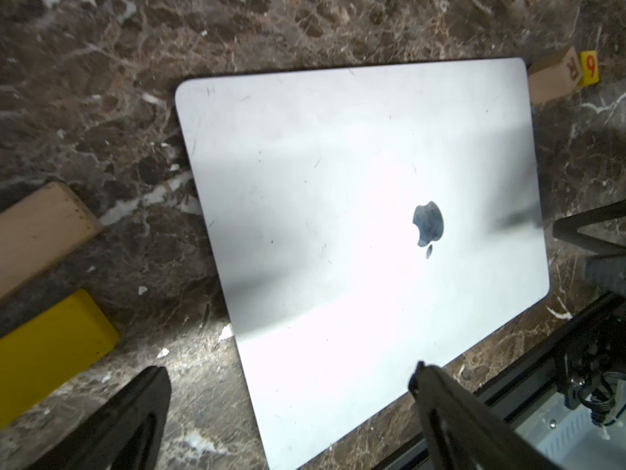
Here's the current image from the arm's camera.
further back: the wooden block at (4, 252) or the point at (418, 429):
The point at (418, 429)
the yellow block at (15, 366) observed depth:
9.8 cm
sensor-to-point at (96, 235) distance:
11.8 cm
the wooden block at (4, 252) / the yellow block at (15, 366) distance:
4.4 cm
